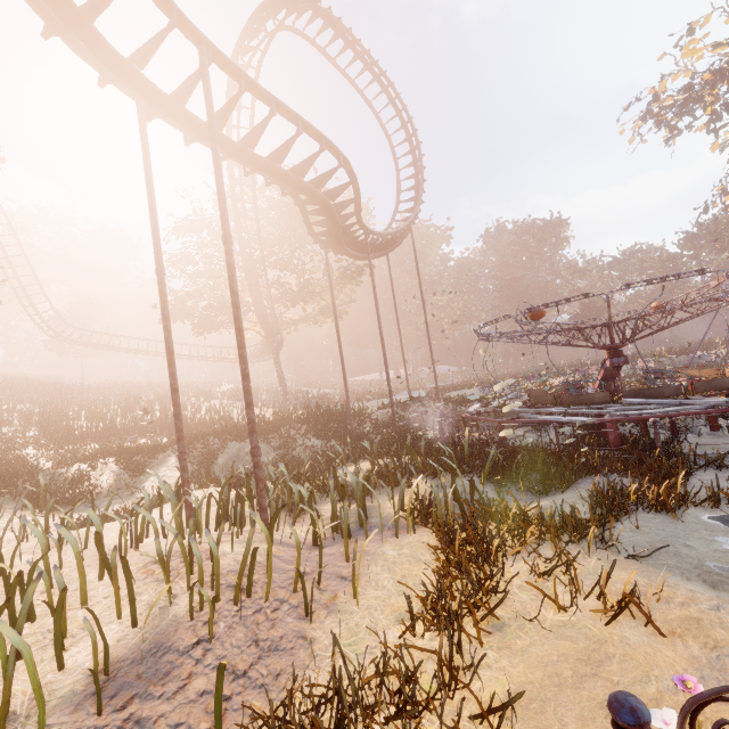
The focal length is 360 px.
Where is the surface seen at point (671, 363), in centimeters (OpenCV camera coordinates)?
(2819, -5, 3347)

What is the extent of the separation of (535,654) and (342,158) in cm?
1201

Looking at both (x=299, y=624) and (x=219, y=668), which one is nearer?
(x=219, y=668)

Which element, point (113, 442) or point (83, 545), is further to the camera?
point (113, 442)

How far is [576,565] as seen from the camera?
14.8ft

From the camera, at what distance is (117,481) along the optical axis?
1237 cm

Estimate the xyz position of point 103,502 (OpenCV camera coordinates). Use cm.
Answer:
(-815, 432, 1137)

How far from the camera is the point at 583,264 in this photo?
65.6 metres

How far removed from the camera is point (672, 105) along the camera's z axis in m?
29.8

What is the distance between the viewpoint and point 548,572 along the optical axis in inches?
165

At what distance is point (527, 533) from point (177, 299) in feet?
97.6

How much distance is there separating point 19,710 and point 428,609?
12.6ft

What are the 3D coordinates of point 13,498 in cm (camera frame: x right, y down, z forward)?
(-1044, 398, 1083)

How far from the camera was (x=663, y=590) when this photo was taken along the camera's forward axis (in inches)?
152

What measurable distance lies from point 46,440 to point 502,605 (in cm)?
2225

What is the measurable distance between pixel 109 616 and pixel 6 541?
767cm

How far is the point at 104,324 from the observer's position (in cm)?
7556

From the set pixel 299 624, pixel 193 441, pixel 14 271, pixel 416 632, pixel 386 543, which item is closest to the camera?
pixel 416 632

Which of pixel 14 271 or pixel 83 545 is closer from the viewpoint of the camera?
pixel 83 545

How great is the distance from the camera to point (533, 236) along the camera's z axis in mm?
63875

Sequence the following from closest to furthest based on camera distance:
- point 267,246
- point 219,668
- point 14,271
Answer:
point 219,668 < point 267,246 < point 14,271

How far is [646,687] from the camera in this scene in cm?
280

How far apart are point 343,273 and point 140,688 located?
28.3m
